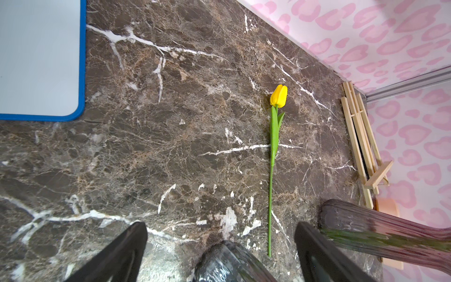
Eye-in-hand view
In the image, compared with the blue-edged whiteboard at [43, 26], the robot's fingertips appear lower.
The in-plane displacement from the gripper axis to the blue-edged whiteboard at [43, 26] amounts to 20.6 cm left and 11.6 cm up.
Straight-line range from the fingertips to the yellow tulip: 30.2 cm.
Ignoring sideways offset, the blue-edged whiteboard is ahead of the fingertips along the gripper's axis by 15.8 cm.
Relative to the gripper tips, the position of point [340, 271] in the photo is lower.
